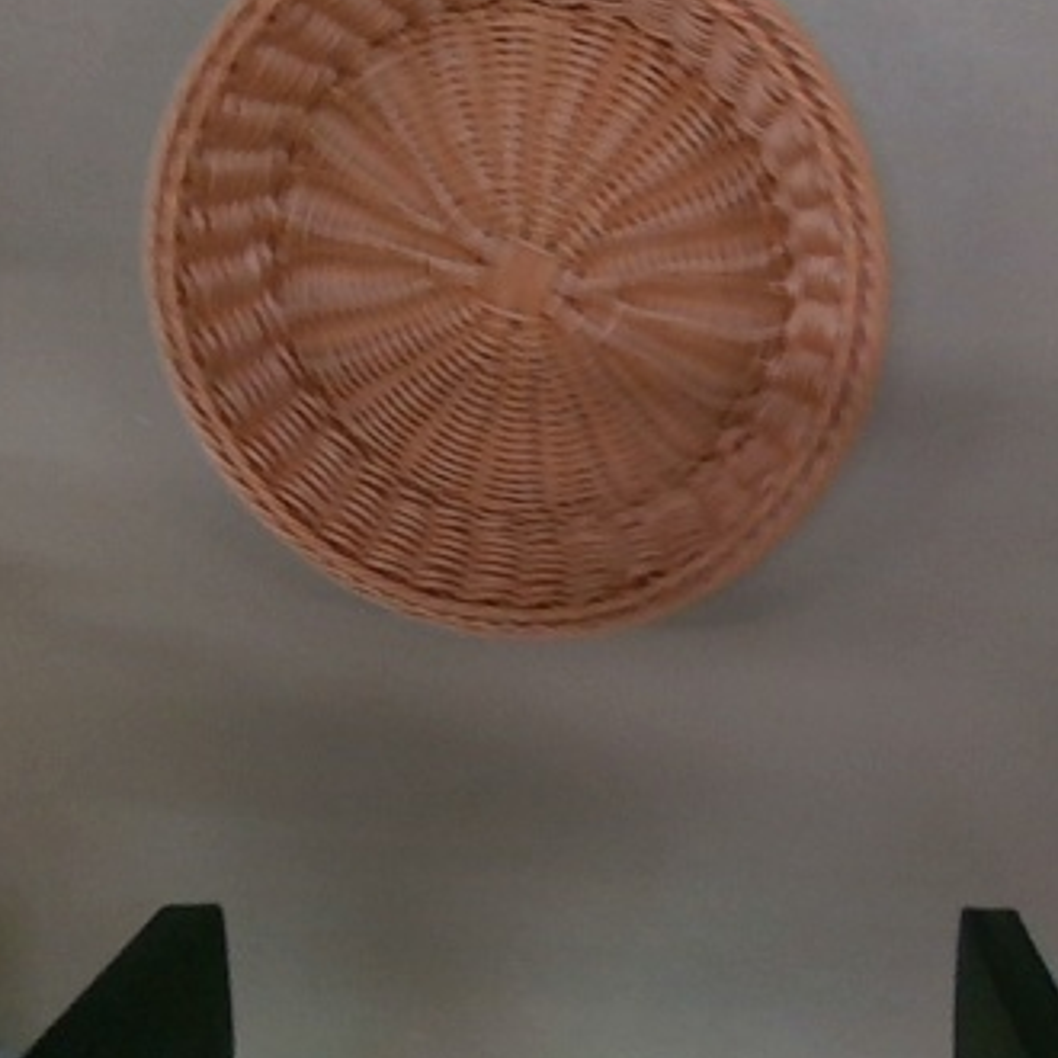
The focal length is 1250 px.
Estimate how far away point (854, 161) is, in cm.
46.5
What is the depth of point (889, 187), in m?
0.524
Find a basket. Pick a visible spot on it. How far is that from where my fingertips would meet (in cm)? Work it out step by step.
Where the fingertips would meet: at (602, 927), depth ≈ 16.3 cm
Basket: at (517, 264), depth ≈ 52.9 cm
Forward = object depth - fingertip depth = 52.9 - 16.3 = 36.6 cm
Right of the fingertips ≈ -6.3 cm
Down from the fingertips ≈ -16.5 cm
Total distance = √(forward² + right² + down²) = √(36.6² + (-6.3)² + (-16.5)²) = 40.6 cm
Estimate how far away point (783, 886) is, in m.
0.637
